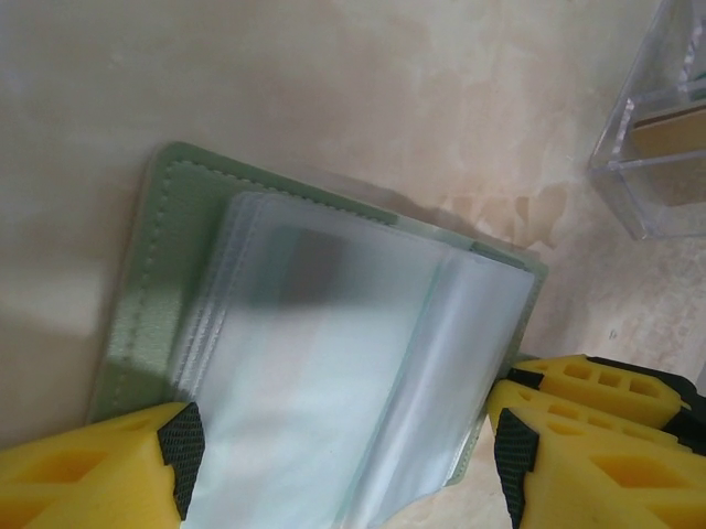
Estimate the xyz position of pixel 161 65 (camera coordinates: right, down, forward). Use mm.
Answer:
(-32, -35, 74)

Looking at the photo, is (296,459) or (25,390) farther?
(296,459)

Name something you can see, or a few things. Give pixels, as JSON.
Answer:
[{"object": "clear plastic box", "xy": [663, 121]}]

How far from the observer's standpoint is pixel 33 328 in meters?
0.074

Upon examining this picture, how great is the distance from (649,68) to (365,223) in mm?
171

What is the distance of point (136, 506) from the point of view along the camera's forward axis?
0.223ft

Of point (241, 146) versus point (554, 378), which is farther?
point (554, 378)

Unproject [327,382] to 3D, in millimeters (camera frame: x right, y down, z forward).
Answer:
(-5, 31, 116)

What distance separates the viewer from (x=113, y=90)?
0.071 meters

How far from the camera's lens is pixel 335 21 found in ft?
0.299

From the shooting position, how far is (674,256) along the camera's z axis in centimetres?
31.5

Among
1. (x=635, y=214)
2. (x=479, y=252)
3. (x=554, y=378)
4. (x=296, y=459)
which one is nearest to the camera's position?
(x=296, y=459)

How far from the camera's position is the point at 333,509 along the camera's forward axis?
0.450 ft

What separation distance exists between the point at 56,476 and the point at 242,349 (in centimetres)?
3.9

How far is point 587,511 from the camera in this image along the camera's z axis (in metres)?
0.061

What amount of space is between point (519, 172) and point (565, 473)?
111 mm

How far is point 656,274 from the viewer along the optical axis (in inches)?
11.97

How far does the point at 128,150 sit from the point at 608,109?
0.187m
